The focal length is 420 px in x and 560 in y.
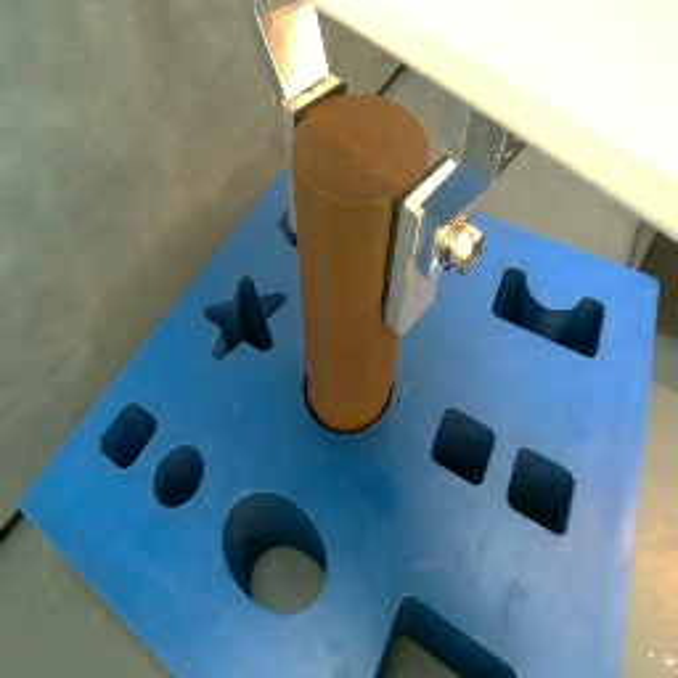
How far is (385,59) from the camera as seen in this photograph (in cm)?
43.8

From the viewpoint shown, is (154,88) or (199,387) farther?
(154,88)

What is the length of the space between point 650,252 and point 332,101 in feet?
0.71

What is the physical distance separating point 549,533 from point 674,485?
0.353 ft

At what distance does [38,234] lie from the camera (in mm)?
251

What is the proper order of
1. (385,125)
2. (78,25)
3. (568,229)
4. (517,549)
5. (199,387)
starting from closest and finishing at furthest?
(385,125) → (517,549) → (199,387) → (78,25) → (568,229)

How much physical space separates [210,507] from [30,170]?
203mm

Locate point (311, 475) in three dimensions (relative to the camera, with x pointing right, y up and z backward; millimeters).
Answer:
(-8, -43, -178)

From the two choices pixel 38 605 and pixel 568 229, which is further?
pixel 568 229

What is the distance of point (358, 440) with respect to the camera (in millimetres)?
184

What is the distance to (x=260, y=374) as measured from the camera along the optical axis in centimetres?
20.6

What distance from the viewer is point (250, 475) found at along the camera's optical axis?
18.0 cm

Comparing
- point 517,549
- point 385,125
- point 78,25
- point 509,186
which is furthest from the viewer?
point 509,186

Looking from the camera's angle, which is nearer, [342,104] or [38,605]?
[342,104]

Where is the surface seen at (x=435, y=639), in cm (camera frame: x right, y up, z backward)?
(4.2, -9.0, -16.7)

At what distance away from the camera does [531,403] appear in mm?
186

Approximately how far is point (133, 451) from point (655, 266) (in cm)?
30.5

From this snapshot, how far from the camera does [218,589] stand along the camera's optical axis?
158mm

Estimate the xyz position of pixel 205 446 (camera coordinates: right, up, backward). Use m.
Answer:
(-0.057, -0.036, -0.189)

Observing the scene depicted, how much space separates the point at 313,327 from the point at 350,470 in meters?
0.05

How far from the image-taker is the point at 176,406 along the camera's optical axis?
0.20 m

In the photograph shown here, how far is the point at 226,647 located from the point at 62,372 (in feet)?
0.59

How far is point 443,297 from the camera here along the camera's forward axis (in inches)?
8.70
